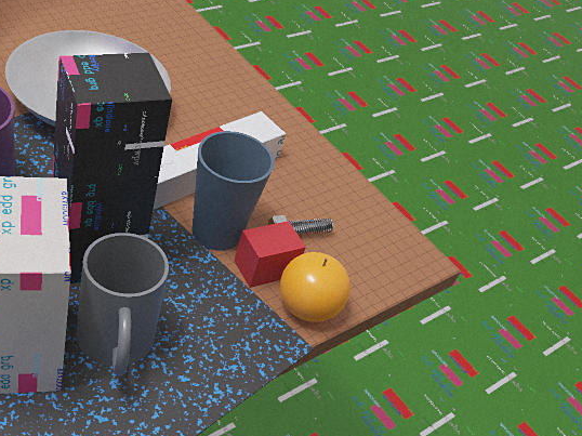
Please report the distance between the lens and the block at (267, 252). [inches] Tell me briefly. -> 31.3 inches from the camera.
How far away does the box at (108, 145) sit from the point where this was shot (inches)? Tell me briefly. -> I'd say 26.0 inches.
How far does the mug at (116, 311) lie from the point of view of this shot (inches)? Tell me briefly. -> Its depth is about 26.0 inches.
How far back from the lens is point (80, 155) (inches)? Tell me briefly. -> Somewhere near 25.8 inches.
Quick check: how far is the block at (267, 252) from the box at (108, 145) (inches)? Tell me briefly. -> My estimate is 8.1 inches.
